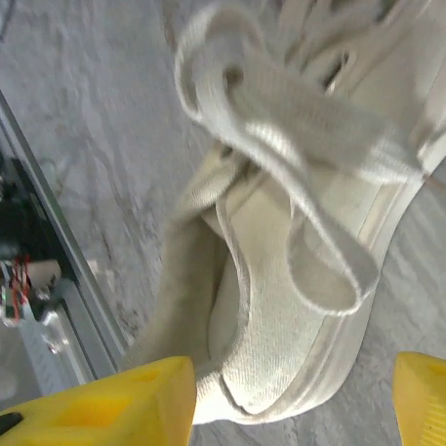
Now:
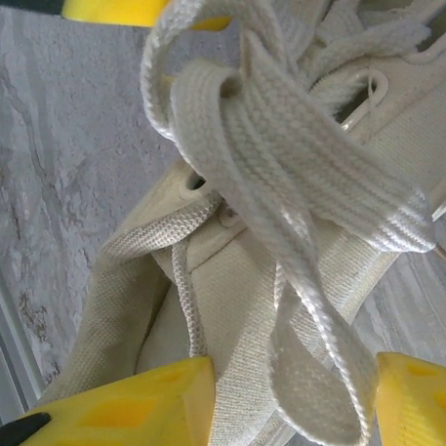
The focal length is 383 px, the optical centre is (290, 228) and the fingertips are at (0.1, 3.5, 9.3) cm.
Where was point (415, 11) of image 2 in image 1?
out of view
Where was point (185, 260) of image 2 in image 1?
[225, 210]
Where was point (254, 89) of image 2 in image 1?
[250, 75]
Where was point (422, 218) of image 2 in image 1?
[402, 148]
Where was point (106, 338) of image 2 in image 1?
[178, 292]
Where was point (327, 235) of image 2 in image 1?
[327, 174]
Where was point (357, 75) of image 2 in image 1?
[333, 52]
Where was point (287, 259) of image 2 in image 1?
[290, 184]
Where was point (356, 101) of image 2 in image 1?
[335, 70]
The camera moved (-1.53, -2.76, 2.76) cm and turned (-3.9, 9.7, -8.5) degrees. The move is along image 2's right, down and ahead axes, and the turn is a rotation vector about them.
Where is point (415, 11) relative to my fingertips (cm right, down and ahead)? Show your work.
Match in image 1: out of view, so can't triangulate
Estimated depth ≈ 10.1 cm
Right of the camera = (x - centre x) × depth / focal length = (415 - 290) × 10.1 / 383 = 3.3 cm
Down from the camera = (y - centre y) × depth / focal length = (11 - 228) × 10.1 / 383 = -5.7 cm
From the fingertips = (right, down, depth) - fingertips = (3.3, -5.7, 10.1) - (0.1, 3.5, 9.3) = (3.2, -9.2, 0.8) cm
Between the fingers? no
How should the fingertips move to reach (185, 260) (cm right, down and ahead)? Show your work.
Match in image 1: (225, 210)
Lens distortion: small
Without the rotation = (225, 210) rotated by (3.9, -9.7, 8.5) degrees = (161, 168)
Parallax in y = 168 - 260 = -92 px
Pixels from centre = 168 - 228 = -60 px
Depth = (focal length × move down - pixels from centre × move ahead) / parallax = (383 × (-2.76) - (-60) × 2.76) / (-92) = (-1057.08 - (-165.6)) / (-92) = -891.48 / (-92) = 9.7 cm
Right of the camera = (x - centre x) × depth / focal length = (185 - 290) × 9.7 / 383 = -2.7 cm
Down from the camera = (y - centre y) × depth / focal length = (260 - 228) × 9.7 / 383 = 0.8 cm
From the fingertips = (right, down, depth) - fingertips = (-2.7, 0.8, 9.7) - (0.1, 3.5, 9.3) = (-2.8, -2.7, 0.4) cm
Between the fingers? no
